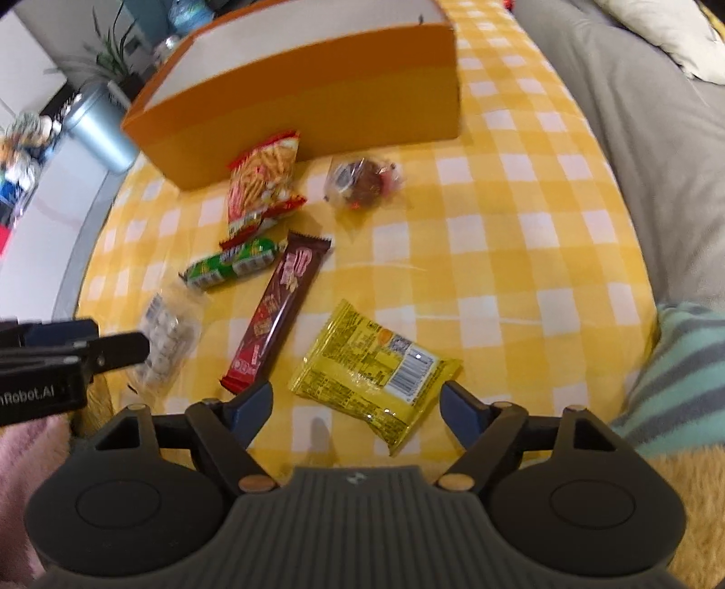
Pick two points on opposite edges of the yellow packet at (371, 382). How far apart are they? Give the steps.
Actual size ~ 5.7 cm
Edge pixels: (351, 416), (399, 335)
Size in the image = sqrt((399 - 351)**2 + (416 - 335)**2) = 94 px
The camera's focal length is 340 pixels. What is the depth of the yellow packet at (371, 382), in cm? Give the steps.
Distance = focal length * actual size / size in the image = 340 * 5.7 / 94 = 20.6 cm
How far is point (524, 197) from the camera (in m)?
0.232
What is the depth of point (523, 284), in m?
0.210
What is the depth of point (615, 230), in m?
0.205
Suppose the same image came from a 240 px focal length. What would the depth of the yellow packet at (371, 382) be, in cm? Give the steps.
Distance = focal length * actual size / size in the image = 240 * 5.7 / 94 = 14.6 cm
